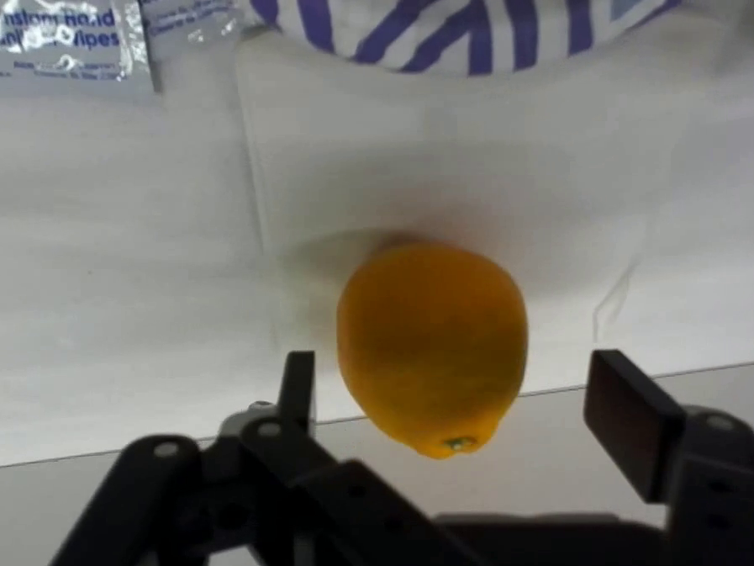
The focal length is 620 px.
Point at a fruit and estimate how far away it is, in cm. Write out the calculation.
Pixel: (433, 344)
Opposite edges: (340, 299), (520, 389)
Apparent size = √((520 - 340)² + (389 - 299)²) = 201 px
Real size ≈ 6.1 cm
Distance = focal length · real size / apparent size = 620 · 6.1 / 201 = 18.8 cm
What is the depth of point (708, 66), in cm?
17.0
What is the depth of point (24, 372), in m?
0.258
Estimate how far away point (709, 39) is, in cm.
16.5
